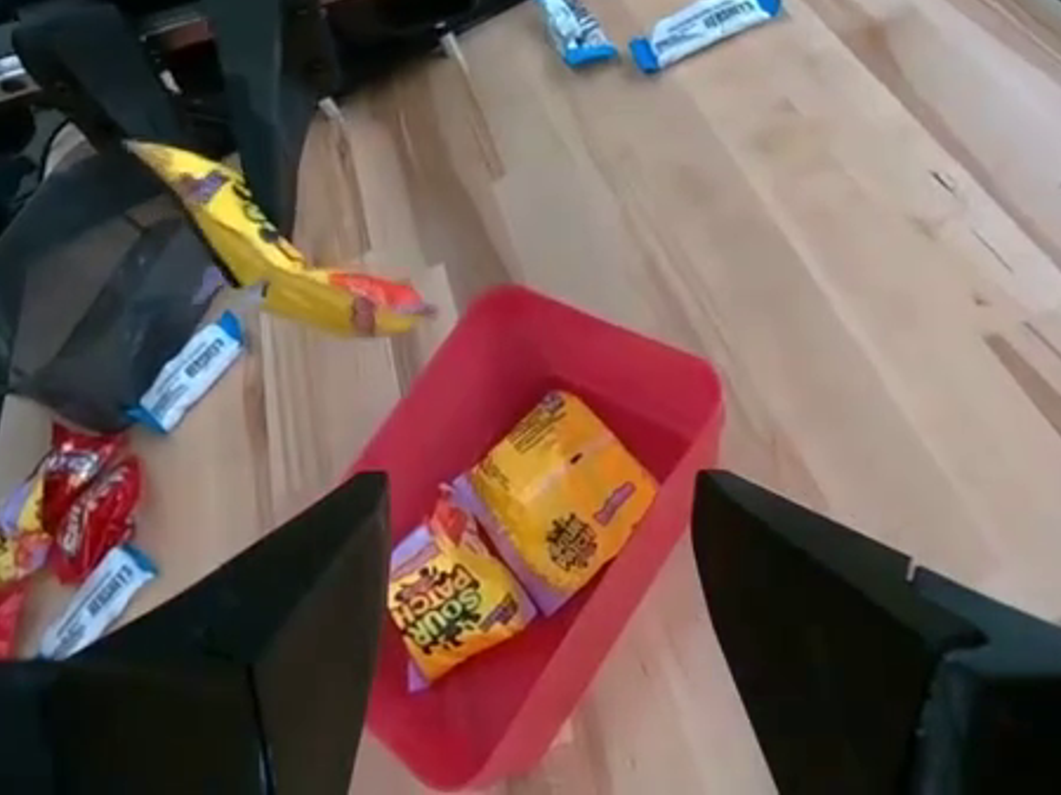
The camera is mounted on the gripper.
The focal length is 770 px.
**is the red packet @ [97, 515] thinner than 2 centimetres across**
No.

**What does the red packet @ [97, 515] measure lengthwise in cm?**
7.5

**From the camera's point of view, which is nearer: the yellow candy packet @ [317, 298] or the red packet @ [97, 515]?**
yellow candy packet

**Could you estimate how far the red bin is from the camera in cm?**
31.7

